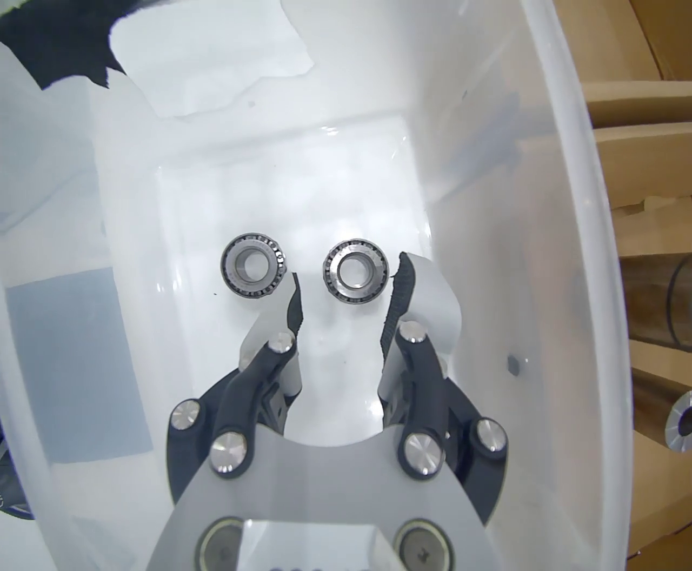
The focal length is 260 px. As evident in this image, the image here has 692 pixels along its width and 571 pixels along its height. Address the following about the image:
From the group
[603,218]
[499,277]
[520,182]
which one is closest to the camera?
[603,218]

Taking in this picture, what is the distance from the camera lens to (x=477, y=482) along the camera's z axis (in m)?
0.058

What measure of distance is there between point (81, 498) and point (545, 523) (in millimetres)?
296

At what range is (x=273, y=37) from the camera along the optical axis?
0.327 feet

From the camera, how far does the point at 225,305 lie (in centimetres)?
16.6

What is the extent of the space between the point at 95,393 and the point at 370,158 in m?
0.243

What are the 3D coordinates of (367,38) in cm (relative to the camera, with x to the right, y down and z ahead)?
(1.3, -10.3, 10.9)

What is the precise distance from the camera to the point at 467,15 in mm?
94

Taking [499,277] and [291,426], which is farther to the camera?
[291,426]

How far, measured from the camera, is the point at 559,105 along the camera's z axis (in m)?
0.071

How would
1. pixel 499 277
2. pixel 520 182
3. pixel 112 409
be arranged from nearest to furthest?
pixel 520 182
pixel 499 277
pixel 112 409

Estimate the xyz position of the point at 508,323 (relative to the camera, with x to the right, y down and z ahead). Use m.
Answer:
(0.076, 0.023, 0.112)

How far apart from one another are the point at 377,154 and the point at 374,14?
0.241ft

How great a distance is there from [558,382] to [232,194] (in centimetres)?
19.1

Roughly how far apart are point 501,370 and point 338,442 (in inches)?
4.35

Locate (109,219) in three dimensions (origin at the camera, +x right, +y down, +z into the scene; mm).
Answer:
(-152, -34, 165)

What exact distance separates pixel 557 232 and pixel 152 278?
0.692 ft

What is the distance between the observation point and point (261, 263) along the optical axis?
158 millimetres

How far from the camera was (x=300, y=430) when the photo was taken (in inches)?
6.52

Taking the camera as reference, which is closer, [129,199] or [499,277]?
[499,277]

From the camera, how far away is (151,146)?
0.470 feet

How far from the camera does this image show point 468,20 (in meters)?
0.095

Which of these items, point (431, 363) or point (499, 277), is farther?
point (499, 277)
